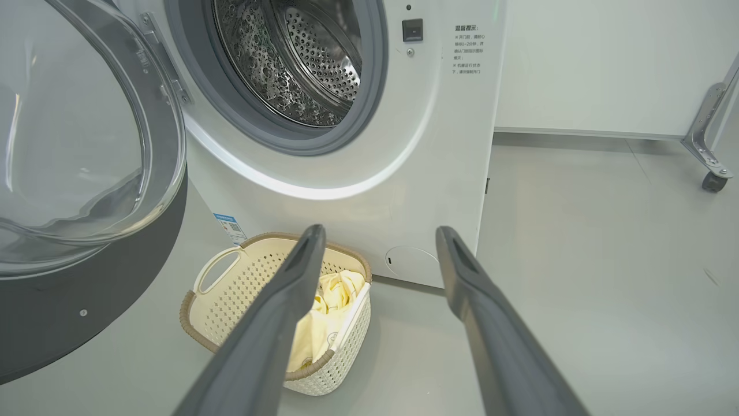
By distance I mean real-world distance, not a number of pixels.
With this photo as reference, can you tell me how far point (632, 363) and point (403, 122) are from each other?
1.619 ft

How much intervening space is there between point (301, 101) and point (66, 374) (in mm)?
712

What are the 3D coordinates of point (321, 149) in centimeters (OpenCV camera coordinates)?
(-6.9, -8.4, 42.4)

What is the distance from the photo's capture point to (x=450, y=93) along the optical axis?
0.30m

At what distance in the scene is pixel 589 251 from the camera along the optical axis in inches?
22.98

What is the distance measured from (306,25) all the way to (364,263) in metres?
0.53

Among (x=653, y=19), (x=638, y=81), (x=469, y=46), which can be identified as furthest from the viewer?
(x=638, y=81)

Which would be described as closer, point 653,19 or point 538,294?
point 538,294

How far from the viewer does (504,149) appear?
927mm

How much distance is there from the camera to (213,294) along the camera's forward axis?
1.567 ft

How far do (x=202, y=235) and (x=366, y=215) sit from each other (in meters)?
0.56

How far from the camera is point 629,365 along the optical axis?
413 millimetres

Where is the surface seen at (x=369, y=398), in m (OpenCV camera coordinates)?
(0.000, 0.288, 0.425)

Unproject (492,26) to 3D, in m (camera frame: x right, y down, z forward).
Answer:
(0.110, -0.160, 0.251)

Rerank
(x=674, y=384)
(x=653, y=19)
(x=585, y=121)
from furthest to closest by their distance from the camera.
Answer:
(x=585, y=121) → (x=653, y=19) → (x=674, y=384)

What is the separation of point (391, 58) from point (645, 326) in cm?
57.5

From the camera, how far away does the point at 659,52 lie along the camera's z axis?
656 mm

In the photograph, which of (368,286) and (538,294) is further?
(538,294)

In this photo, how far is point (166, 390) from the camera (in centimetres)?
47.2

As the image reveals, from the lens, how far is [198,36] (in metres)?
0.39

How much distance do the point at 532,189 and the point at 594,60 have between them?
0.36 meters

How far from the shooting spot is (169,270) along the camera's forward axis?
0.69 meters

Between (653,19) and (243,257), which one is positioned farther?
(653,19)
